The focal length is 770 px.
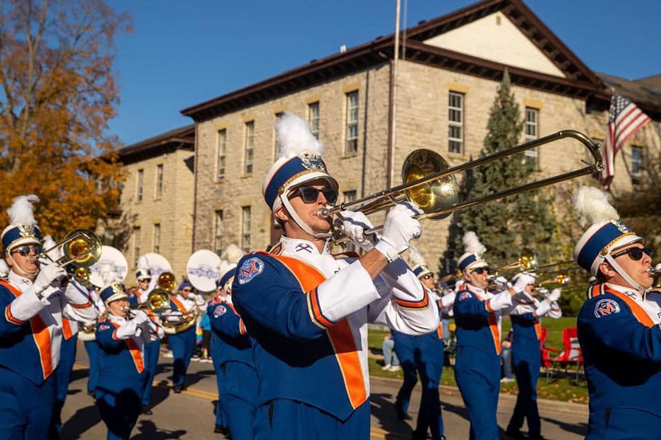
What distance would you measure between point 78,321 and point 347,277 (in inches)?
197

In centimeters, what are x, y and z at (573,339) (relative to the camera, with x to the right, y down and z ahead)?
(466, 228, 1474)

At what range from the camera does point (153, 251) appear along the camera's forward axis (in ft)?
127

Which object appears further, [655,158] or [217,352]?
[655,158]

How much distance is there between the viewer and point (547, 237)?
25781 mm

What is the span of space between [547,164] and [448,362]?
12.8m

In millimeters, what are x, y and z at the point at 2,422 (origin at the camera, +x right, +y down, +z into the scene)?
(-2339, 1447, 5488)

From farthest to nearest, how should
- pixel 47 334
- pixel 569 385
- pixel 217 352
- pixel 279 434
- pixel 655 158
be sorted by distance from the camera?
1. pixel 655 158
2. pixel 569 385
3. pixel 217 352
4. pixel 47 334
5. pixel 279 434

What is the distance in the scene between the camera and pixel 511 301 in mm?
7988

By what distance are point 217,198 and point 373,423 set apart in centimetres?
2405

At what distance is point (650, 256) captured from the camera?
5.07 metres

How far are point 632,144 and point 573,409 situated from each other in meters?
22.1

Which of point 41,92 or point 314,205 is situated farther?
point 41,92

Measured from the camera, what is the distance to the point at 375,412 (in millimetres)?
12344

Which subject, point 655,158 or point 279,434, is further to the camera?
point 655,158

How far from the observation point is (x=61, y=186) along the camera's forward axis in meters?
32.3

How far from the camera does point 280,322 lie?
3.40m

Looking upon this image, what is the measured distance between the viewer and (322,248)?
3961 mm

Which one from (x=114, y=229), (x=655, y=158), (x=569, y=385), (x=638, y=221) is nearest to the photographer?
(x=569, y=385)

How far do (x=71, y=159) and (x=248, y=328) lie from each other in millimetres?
30741

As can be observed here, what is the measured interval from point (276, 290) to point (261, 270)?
178 mm

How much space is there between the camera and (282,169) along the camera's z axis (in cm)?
393

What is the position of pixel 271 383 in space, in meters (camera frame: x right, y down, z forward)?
(-0.28, 0.77, 3.62)
